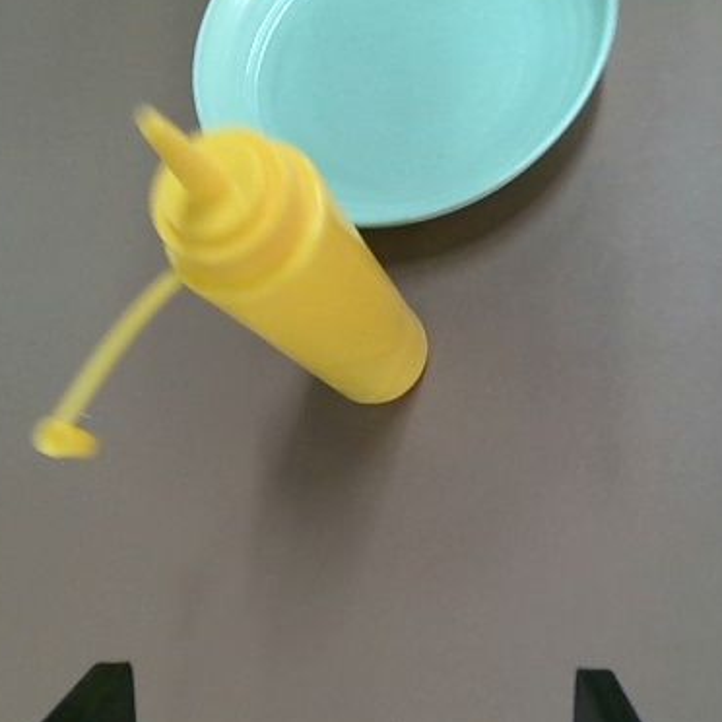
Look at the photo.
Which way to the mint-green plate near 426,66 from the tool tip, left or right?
Right, that's it.
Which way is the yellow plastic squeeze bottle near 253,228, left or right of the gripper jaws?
Left, as far as I can tell.
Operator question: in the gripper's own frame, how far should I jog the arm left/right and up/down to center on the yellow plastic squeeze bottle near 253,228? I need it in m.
Go 0.028 m left and 0.102 m up.
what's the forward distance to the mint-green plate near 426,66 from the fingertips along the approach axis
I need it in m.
Roughly 0.216 m ahead of the tips.
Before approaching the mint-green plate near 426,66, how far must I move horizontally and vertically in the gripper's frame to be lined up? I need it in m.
Move the gripper 0.020 m right and 0.200 m up.
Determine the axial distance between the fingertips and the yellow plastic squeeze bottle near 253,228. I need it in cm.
3.5 cm from the fingertips.
